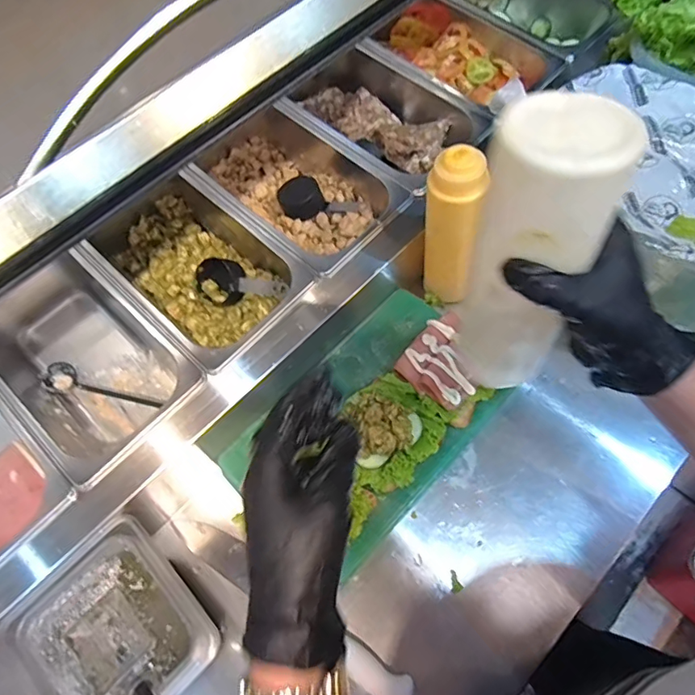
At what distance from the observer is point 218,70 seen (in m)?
0.883

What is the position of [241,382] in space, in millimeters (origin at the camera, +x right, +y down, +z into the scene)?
(-121, 40, 564)

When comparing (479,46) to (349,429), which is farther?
(479,46)

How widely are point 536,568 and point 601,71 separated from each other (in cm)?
63.2

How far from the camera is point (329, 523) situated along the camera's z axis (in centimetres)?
28.0

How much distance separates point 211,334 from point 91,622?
0.323m

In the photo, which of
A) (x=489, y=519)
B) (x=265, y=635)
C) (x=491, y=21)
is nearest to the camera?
(x=265, y=635)

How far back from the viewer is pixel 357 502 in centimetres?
51.3

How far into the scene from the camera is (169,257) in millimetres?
710

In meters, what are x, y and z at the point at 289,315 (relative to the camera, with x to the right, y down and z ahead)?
(-0.069, -0.038, 0.583)

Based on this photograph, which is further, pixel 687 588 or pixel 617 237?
pixel 687 588

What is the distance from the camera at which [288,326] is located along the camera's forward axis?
1.906ft

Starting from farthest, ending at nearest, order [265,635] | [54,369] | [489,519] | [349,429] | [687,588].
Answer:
[687,588]
[54,369]
[489,519]
[349,429]
[265,635]

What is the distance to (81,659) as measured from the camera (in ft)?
1.497

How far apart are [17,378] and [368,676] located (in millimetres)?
550

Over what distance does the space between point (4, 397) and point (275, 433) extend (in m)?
0.419

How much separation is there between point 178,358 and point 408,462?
28.4 cm

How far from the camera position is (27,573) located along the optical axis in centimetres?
49.2

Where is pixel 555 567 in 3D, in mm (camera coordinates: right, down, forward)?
(218, 231, 515)

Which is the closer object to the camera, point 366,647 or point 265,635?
point 265,635

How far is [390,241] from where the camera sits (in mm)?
630

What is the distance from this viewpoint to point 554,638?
19.80 inches

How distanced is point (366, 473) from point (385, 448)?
0.129ft
